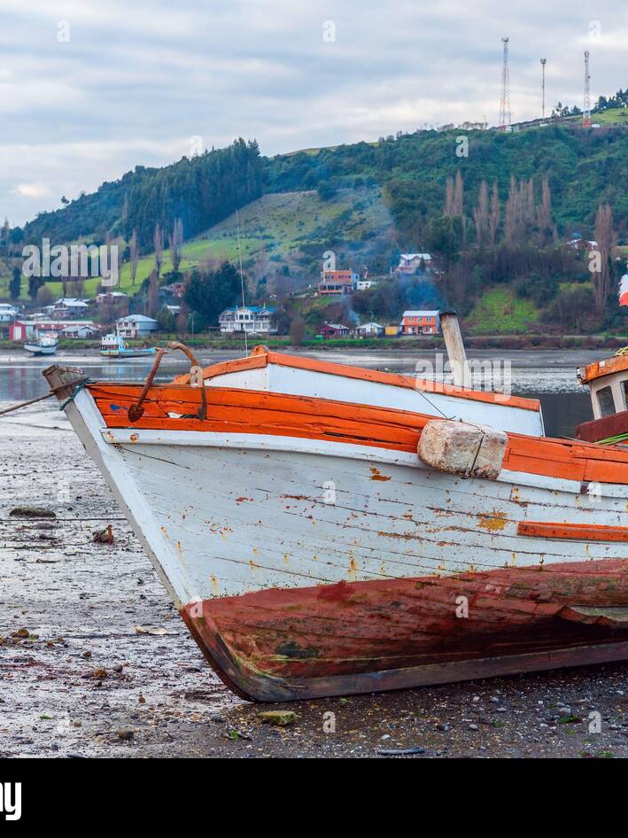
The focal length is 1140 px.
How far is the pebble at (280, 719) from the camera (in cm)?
872.7
